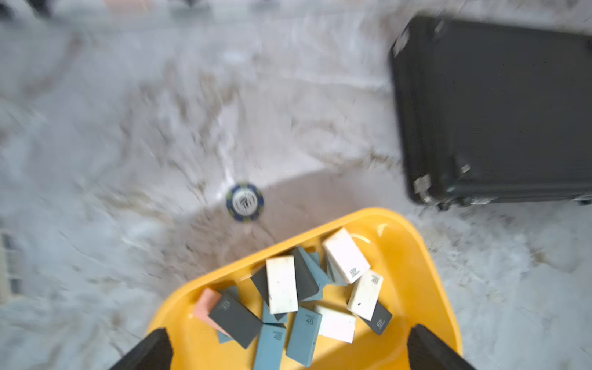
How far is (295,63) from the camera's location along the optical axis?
321 millimetres

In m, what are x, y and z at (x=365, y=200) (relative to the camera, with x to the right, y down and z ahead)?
(0.083, 0.019, 0.296)

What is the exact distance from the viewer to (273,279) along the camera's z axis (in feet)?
0.694

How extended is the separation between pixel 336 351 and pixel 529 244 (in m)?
0.290

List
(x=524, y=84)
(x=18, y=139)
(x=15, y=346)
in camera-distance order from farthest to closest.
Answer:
(x=524, y=84)
(x=18, y=139)
(x=15, y=346)

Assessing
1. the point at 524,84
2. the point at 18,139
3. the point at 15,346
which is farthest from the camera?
the point at 524,84

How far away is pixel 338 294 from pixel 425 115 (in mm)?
204

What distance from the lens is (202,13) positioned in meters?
0.318

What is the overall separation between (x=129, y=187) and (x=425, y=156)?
0.312 metres

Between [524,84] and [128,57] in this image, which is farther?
[524,84]

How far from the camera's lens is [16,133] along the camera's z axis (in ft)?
0.786

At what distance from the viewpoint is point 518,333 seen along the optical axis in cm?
29.7

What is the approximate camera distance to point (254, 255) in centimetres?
19.4

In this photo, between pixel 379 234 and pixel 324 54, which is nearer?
pixel 379 234

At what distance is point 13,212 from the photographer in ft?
0.731

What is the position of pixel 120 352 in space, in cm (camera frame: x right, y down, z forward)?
(-16.0, 14.3, 21.4)

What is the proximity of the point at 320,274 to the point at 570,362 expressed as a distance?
0.343 metres

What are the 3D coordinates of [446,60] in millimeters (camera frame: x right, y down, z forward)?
(166, -129, 286)

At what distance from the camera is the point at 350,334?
0.801ft

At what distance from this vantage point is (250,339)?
0.685ft

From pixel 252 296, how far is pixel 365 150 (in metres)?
0.206

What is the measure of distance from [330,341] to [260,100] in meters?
0.262

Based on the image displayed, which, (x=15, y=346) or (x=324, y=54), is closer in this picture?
(x=15, y=346)
